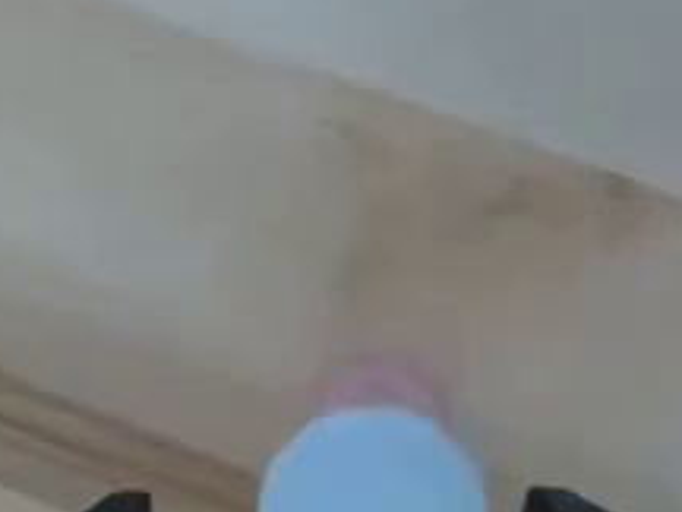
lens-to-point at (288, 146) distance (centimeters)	17.8
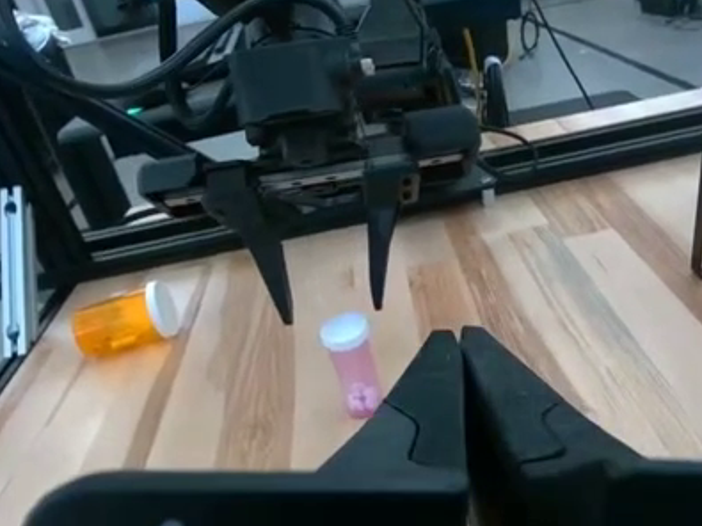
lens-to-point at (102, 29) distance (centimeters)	479.4
